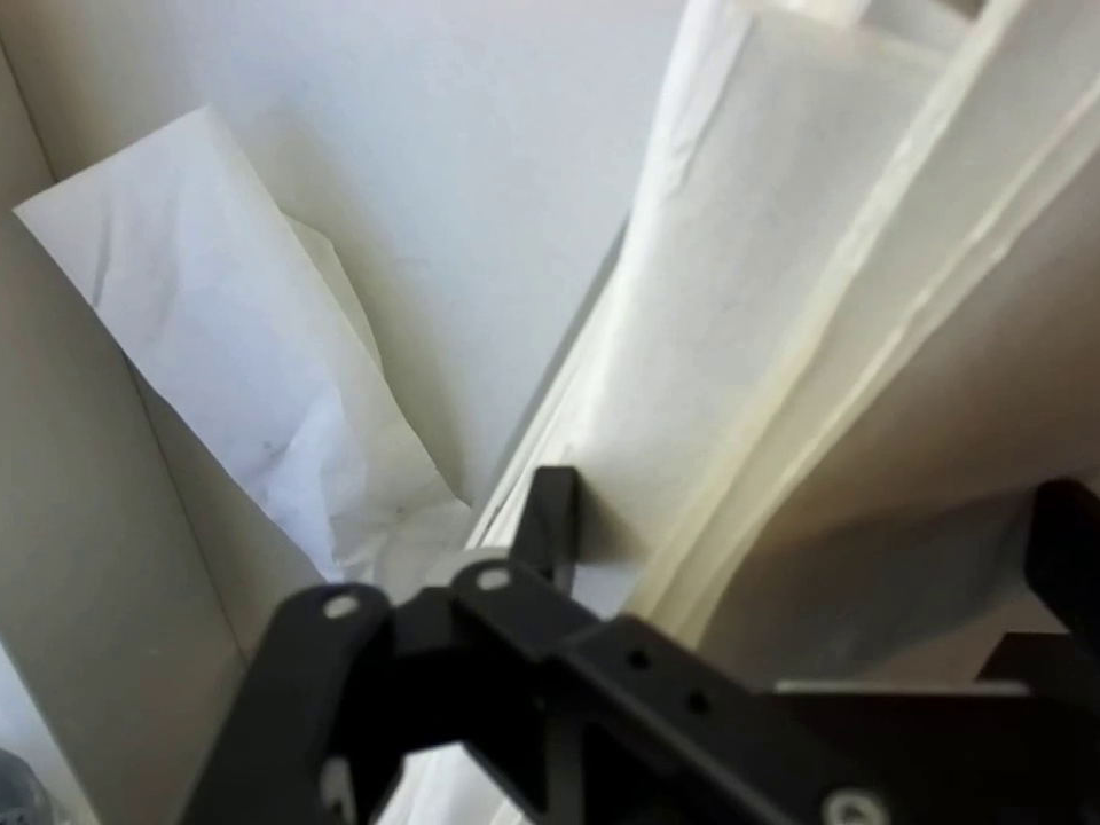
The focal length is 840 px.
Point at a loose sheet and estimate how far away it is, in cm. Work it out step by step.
Location: (246, 355)
Edges: (189, 428), (356, 298)
Size in pixels = √((356 − 189)² + (428 − 298)²) = 212 px
Actual size ≈ 8.4 cm
Depth = focal length × actual size ÷ size in pixels = 840 × 8.4 ÷ 212 = 33.3 cm
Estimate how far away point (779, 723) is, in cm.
8.0
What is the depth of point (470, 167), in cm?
31.1
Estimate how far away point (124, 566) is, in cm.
37.3
